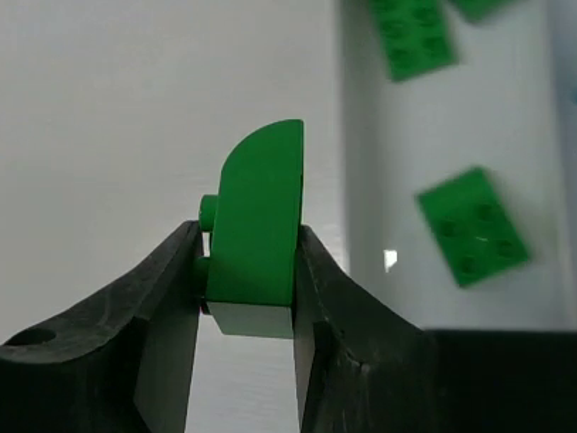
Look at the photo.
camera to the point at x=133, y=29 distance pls Approximately 34.1 cm.
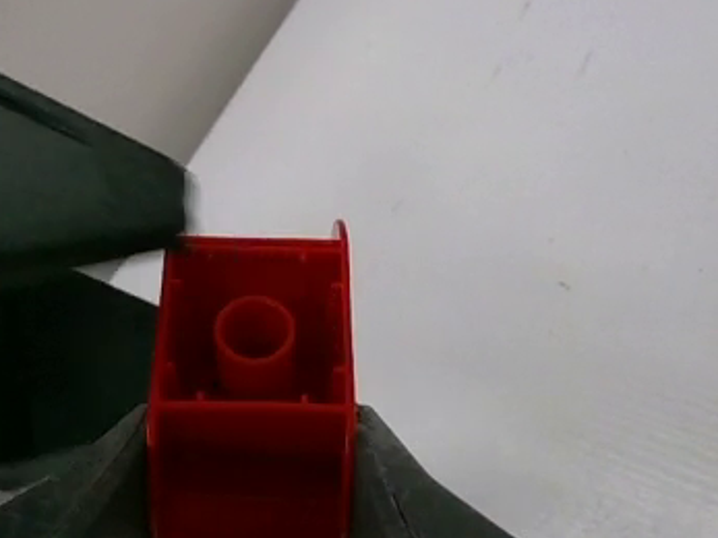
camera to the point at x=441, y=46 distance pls Approximately 58.3 cm.
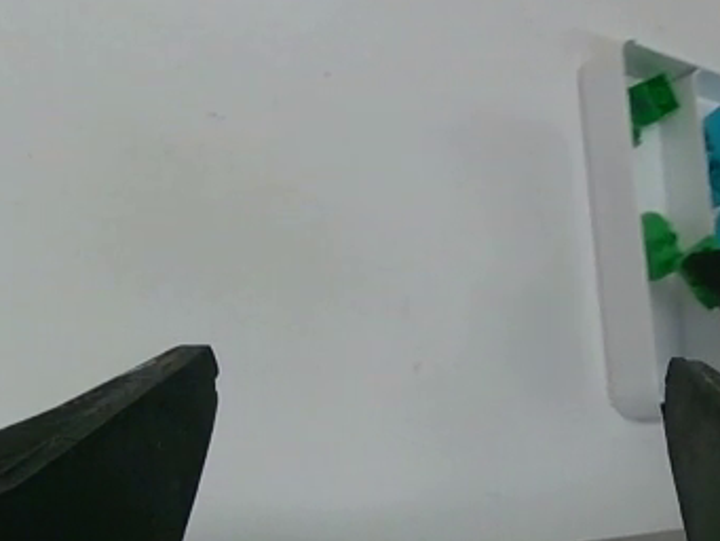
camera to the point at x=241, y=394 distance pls Approximately 42.7 cm.
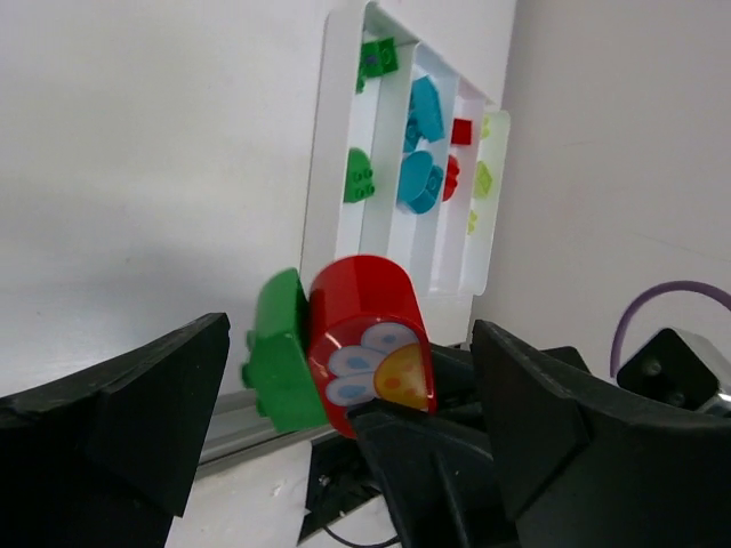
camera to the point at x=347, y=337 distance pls Approximately 13.8 cm.
